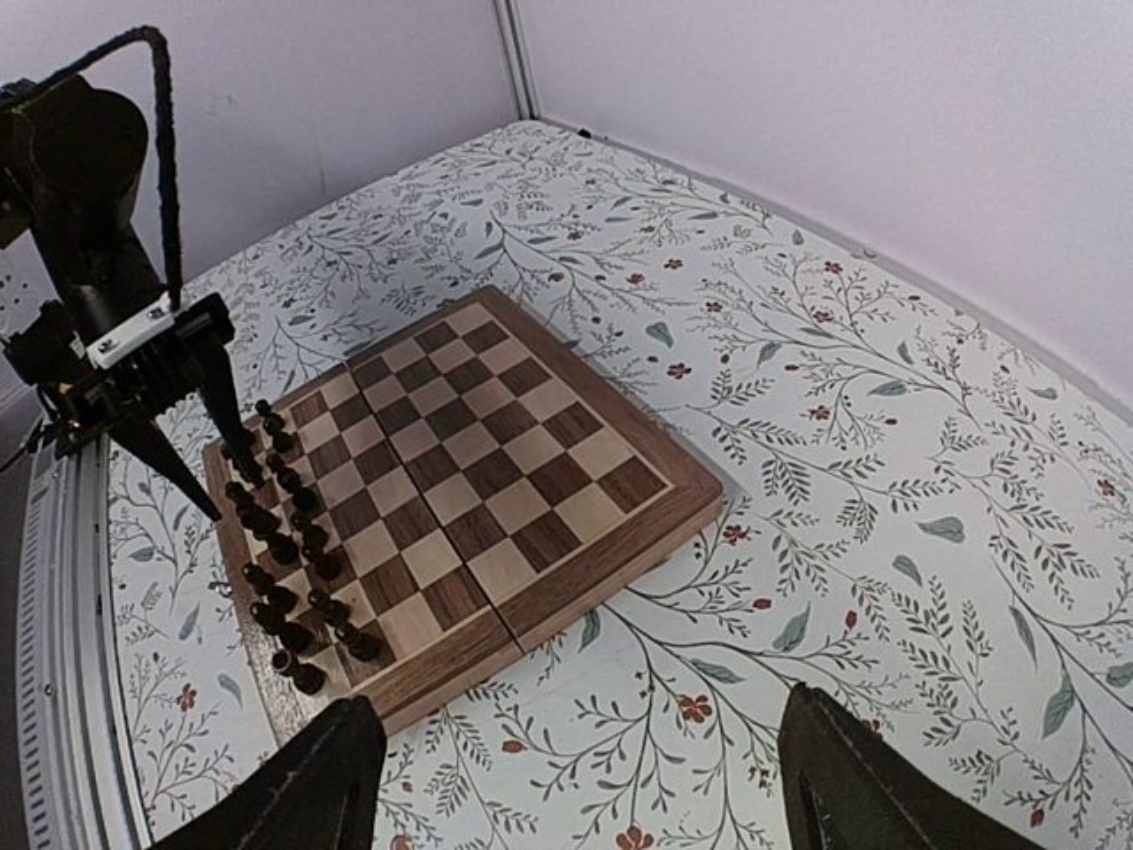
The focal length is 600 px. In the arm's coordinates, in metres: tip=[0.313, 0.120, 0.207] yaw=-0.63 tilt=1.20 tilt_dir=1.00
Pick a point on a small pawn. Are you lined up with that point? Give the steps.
Small pawn: at (308, 680)
Where the gripper would land if it went straight down: (638, 823)
Gap right in the image: about -0.166 m
Gap up in the image: about 0.066 m
Image right, in the arm's axes = (cos(yaw), sin(yaw)) = (cos(-0.63), sin(-0.63)) = (0.808, -0.589)
Image up, in the arm's axes = (-sin(yaw), cos(yaw)) = (0.589, 0.808)
Move = gap right * image right + gap up * image up = -0.166 * (0.808, -0.589) + 0.066 * (0.589, 0.808) = (-0.095, 0.151) m
Goal = tip + move = (0.313, 0.120) + (-0.095, 0.151) = (0.218, 0.271) m
Distance to move = sqrt((-0.095)^2 + 0.151^2) = 0.178 m
Lined up (within 0.02 m)? 0.178 >= 0.02, so no
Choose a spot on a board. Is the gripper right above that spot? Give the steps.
Board: at (498, 491)
Where the gripper would land if it went straight down: (638, 823)
Gap right in the image: about -0.071 m
Gap up in the image: about 0.189 m
Image right, in the arm's axes = (cos(yaw), sin(yaw)) = (cos(-0.63), sin(-0.63)) = (0.808, -0.589)
Image up, in the arm's axes = (-sin(yaw), cos(yaw)) = (0.589, 0.808)
Move = gap right * image right + gap up * image up = -0.071 * (0.808, -0.589) + 0.189 * (0.589, 0.808) = (0.054, 0.195) m
Goal = tip + move = (0.313, 0.120) + (0.054, 0.195) = (0.367, 0.315) m
Distance to move = sqrt(0.054^2 + 0.195^2) = 0.202 m
Lined up (within 0.02 m)? 0.202 >= 0.02, so no
